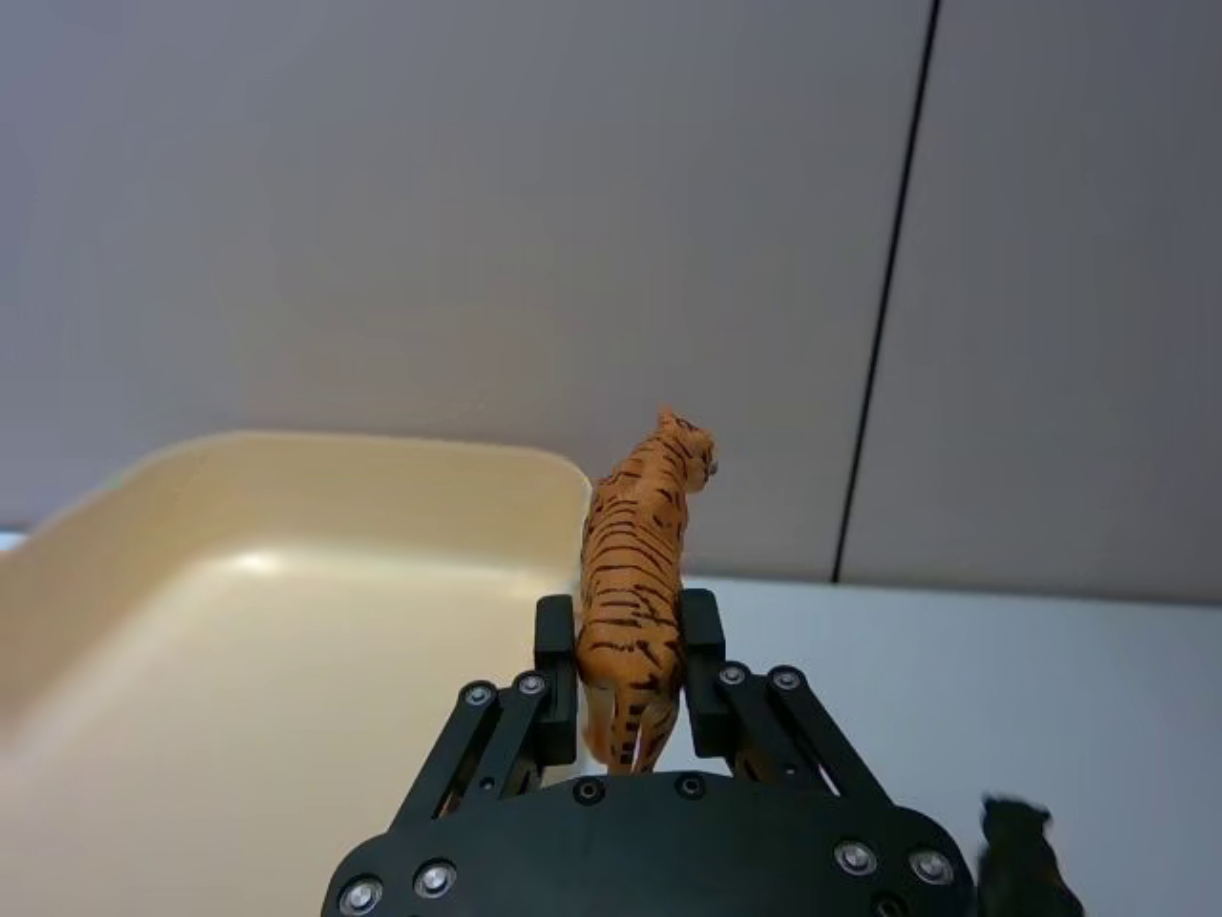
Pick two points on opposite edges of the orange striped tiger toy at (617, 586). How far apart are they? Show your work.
Actual span ≈ 2.2 cm
Endpoints: (581, 581), (679, 597)
Apparent span = √((679 − 581)² + (597 − 581)²) = 99 px
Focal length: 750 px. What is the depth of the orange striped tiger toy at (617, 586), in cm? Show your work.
Depth = focal length × actual span ÷ apparent span = 750 × 2.2 ÷ 99 = 16.7 cm
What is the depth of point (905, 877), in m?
0.10
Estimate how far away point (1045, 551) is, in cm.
43.2
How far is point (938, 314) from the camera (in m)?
0.37
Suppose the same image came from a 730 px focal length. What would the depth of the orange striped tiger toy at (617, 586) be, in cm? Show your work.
Depth = focal length × actual span ÷ apparent span = 730 × 2.2 ÷ 99 = 16.2 cm
